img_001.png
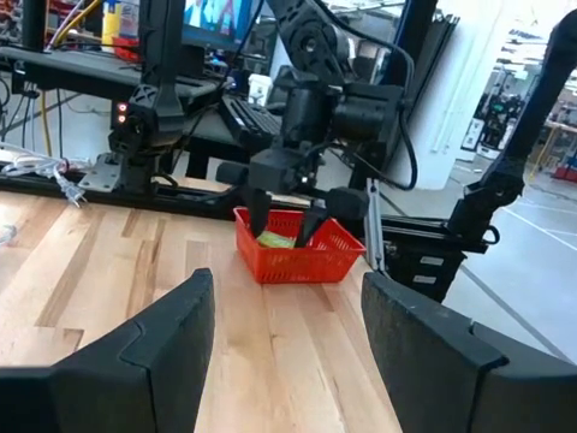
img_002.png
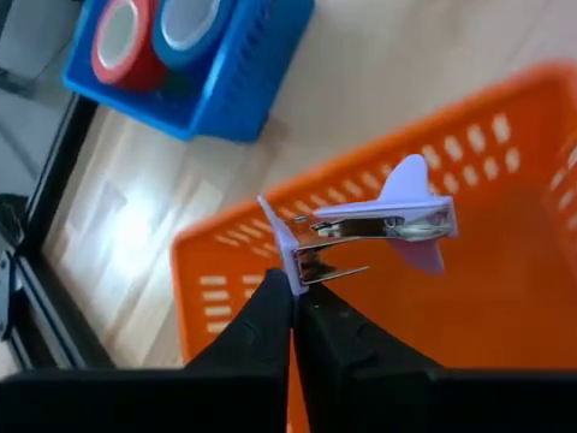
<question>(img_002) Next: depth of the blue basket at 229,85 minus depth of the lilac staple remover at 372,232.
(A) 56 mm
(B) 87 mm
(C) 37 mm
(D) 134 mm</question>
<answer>B</answer>
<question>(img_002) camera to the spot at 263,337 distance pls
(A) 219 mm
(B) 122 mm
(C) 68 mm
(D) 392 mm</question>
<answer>C</answer>
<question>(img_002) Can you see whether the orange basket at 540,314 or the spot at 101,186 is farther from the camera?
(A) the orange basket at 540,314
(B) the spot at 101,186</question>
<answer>B</answer>
